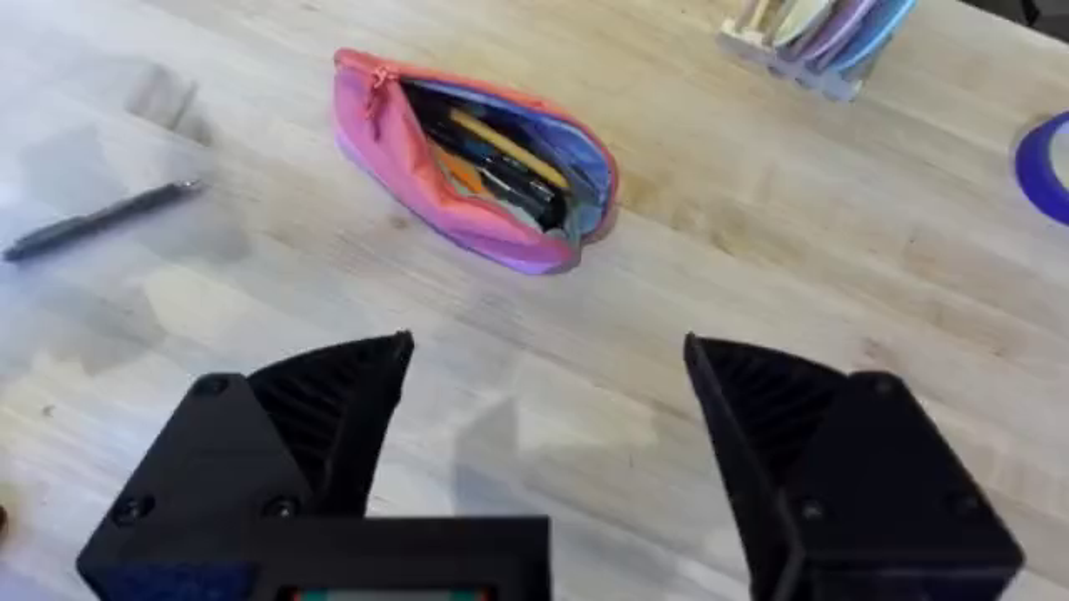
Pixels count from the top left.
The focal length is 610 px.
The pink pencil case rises 9 cm from the tabletop.
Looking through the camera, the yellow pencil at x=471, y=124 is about 45 cm away.
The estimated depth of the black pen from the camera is 45 cm.
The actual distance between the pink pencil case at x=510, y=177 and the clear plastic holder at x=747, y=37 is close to 24 cm.
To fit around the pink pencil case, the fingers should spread 10 cm.
